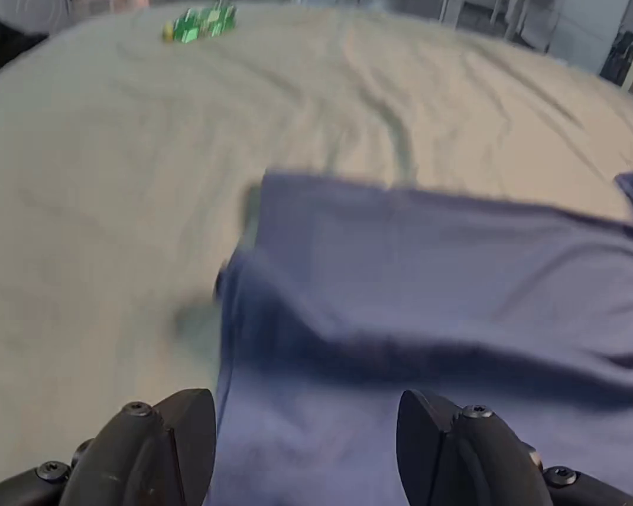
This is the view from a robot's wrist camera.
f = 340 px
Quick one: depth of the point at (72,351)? Approximately 168 millimetres
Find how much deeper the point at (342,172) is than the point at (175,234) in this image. Approximately 56 millimetres
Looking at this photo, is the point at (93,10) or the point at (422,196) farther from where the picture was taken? The point at (93,10)
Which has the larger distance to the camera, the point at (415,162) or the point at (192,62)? The point at (192,62)
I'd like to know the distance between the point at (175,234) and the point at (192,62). Approximately 356 millimetres
